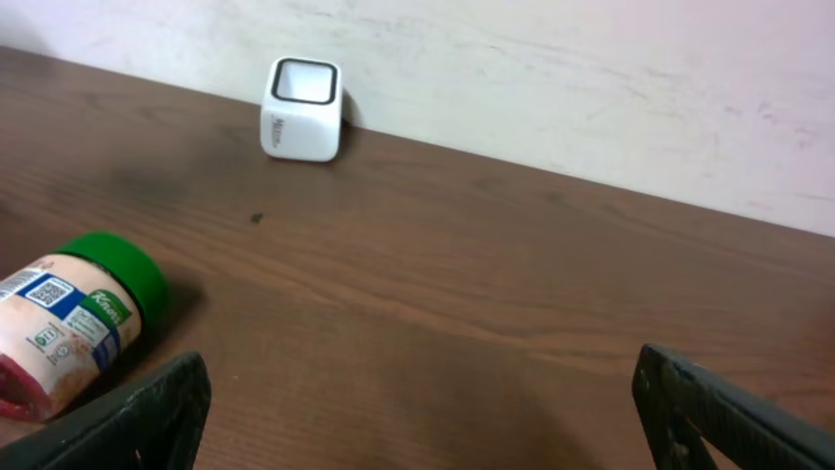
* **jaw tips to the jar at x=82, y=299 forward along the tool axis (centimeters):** 10.4
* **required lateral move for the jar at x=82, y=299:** left
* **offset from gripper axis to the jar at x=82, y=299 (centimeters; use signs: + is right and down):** (-16.7, 4.6)
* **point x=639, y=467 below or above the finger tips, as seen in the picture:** below
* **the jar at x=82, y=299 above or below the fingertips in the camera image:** above
